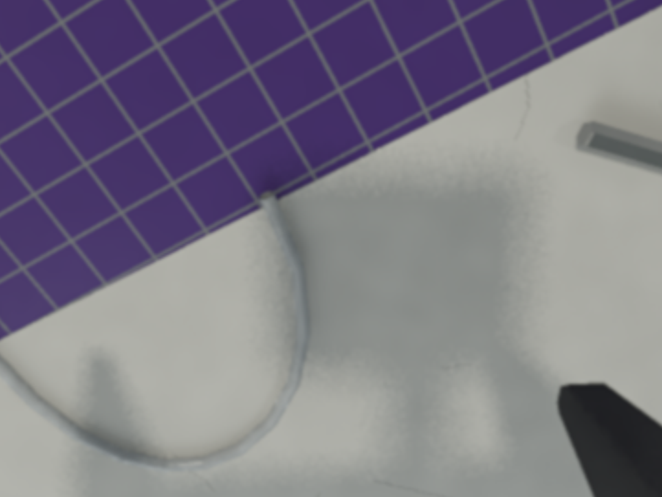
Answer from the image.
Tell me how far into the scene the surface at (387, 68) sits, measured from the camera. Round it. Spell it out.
twenty-one centimetres
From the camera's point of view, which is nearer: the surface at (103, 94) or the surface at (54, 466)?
the surface at (103, 94)
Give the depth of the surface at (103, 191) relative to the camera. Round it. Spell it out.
twenty-two centimetres
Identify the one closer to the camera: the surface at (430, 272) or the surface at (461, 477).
the surface at (430, 272)
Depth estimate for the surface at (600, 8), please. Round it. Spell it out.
twenty-one centimetres
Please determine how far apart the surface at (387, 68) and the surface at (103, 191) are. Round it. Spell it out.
eight centimetres
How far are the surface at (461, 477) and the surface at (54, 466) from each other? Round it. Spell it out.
thirteen centimetres
